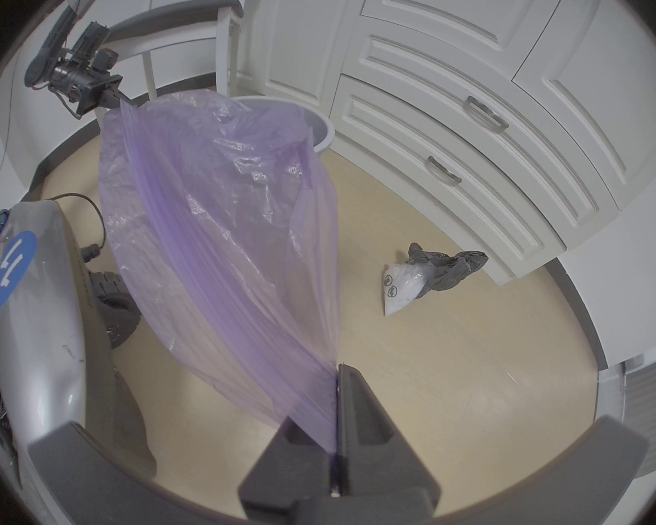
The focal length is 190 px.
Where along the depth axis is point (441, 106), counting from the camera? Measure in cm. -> 34.5 centimetres
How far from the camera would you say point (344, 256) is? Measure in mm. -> 434 millimetres
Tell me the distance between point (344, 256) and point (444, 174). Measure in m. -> 0.361 metres
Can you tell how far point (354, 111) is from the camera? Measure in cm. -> 50.1 centimetres
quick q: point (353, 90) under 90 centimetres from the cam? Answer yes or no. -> yes
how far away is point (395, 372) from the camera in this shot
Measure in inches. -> 13.2 inches
